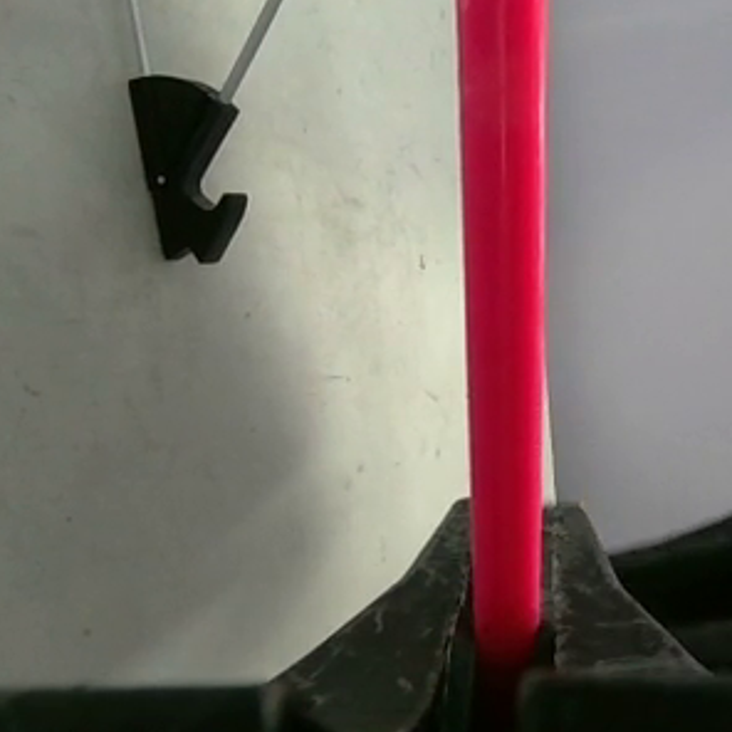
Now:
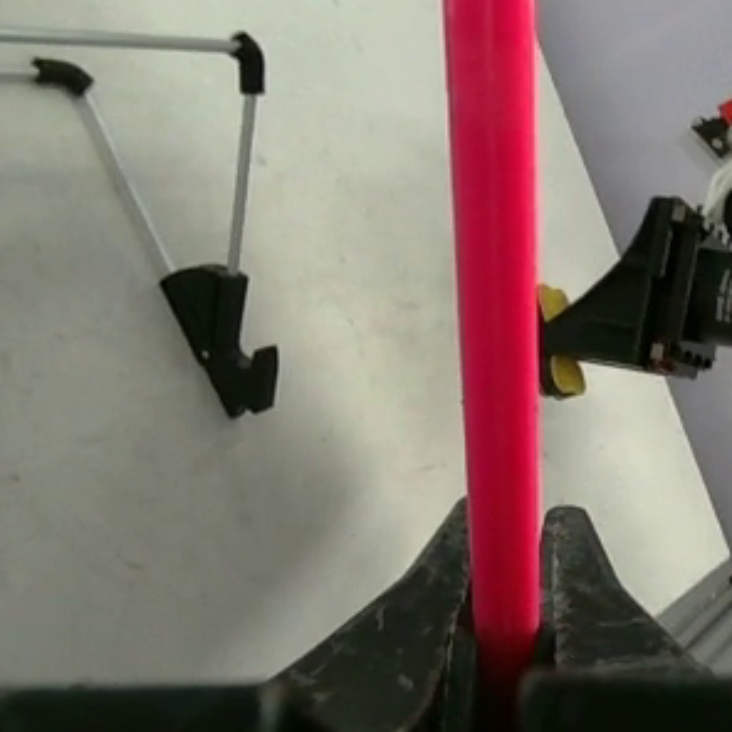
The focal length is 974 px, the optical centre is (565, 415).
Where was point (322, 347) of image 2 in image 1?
[266, 214]
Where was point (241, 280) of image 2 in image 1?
[230, 112]
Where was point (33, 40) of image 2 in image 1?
out of view
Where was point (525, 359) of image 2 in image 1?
moved
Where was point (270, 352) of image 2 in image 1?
[239, 201]
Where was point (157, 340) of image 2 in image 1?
[111, 143]
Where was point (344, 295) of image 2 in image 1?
[299, 168]
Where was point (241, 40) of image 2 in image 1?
out of view
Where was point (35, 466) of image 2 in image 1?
out of view
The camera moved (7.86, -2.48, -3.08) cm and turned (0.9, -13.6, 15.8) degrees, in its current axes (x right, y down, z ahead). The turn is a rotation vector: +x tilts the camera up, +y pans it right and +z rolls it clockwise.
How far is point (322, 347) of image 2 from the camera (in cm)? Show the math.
Same point in image 1: (266, 214)
Lens distortion: small
With the camera's turn undone = (266, 214) rotated by (-0.9, 13.6, -15.8) degrees = (465, 293)
Parallax in x = 465 − 322 = 143 px
Pixels from centre = 465 − 565 = -100 px
Depth = (focal length × move right − pixels from centre × move ahead) ÷ parallax = (974 × 7.86 − (-100) × (-3.08)) ÷ 143 = (7655.64 − 308) ÷ 143 = 7347.64 ÷ 143 = 51.4 cm
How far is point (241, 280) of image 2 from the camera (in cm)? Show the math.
Same point in image 1: (230, 112)
Lens distortion: small
With the camera's turn undone = (230, 112) rotated by (-0.9, 13.6, -15.8) degrees = (409, 211)
Parallax in x = 409 − 241 = 168 px
Pixels from centre = 409 − 565 = -156 px
Depth = (focal length × move right − pixels from centre × move ahead) ÷ parallax = (974 × 7.86 − (-156) × (-3.08)) ÷ 168 = (7655.64 − 480.48) ÷ 168 = 7175.16 ÷ 168 = 42.7 cm
